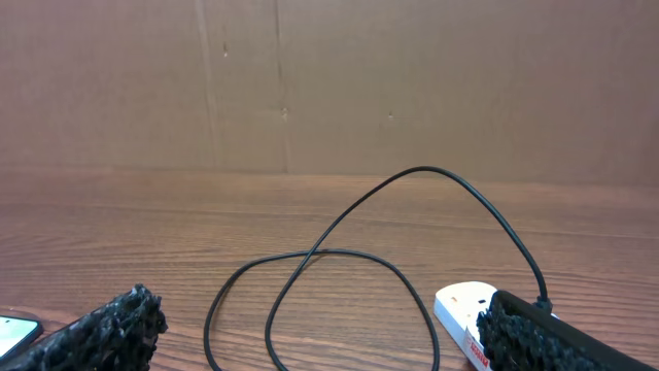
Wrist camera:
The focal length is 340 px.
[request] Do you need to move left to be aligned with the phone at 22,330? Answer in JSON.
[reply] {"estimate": true}
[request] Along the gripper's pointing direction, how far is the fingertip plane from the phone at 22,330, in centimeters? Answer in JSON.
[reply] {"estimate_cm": 15.3}
